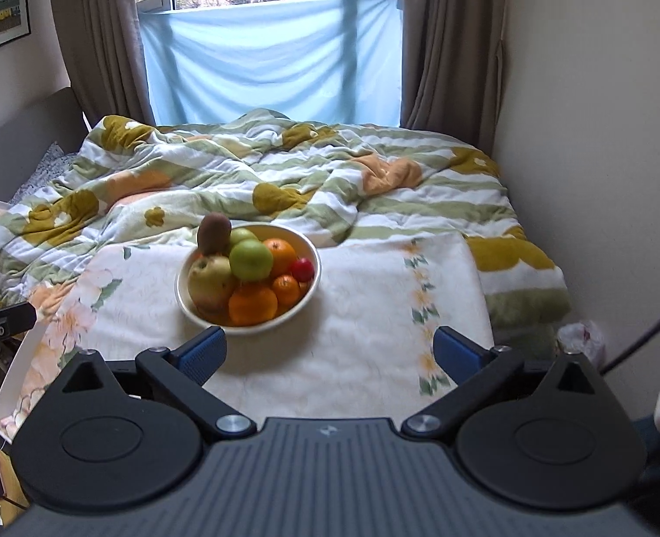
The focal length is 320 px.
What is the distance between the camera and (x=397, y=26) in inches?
44.45

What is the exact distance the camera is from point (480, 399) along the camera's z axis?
66 mm

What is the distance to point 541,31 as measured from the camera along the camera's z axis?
2.193 feet

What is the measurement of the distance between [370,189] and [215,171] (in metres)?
0.489

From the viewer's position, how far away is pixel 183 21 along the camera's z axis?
109.4cm

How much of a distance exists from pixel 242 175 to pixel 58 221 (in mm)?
676

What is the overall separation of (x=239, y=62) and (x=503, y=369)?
162.9 centimetres

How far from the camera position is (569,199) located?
2.392 ft

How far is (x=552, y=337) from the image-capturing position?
609 millimetres

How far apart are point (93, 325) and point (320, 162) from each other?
0.840 m

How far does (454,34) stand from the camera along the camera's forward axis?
98.6 centimetres

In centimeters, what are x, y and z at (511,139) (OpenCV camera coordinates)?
(70.6, -49.1, 104.3)

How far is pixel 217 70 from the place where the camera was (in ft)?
4.244

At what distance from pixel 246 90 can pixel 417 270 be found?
1.369 m

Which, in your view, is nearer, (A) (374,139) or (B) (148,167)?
(B) (148,167)

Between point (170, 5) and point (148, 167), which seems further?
point (170, 5)

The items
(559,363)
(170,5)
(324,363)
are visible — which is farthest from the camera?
(170,5)

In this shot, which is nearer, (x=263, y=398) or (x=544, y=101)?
(x=263, y=398)

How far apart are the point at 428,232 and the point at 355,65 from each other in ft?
3.291

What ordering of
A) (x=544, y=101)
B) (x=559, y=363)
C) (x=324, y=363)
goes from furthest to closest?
1. (x=544, y=101)
2. (x=324, y=363)
3. (x=559, y=363)

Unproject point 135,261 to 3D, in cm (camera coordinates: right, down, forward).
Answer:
(-32.0, -0.8, 46.6)

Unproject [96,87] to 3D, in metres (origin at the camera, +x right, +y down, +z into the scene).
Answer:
(-1.165, -0.882, 1.106)

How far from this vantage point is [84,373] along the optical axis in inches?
2.76
